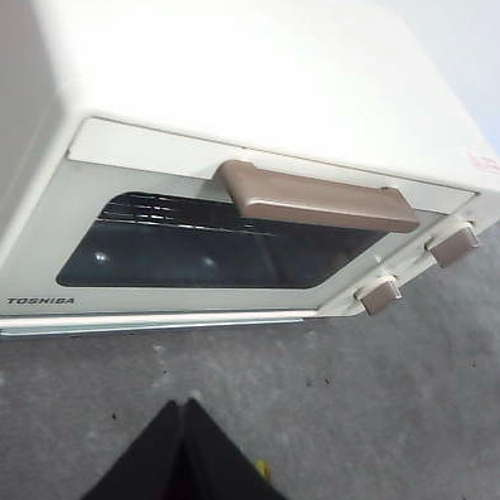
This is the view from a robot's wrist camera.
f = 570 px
gripper tip distance to the oven located at x=199, y=126 = 15.0 centimetres
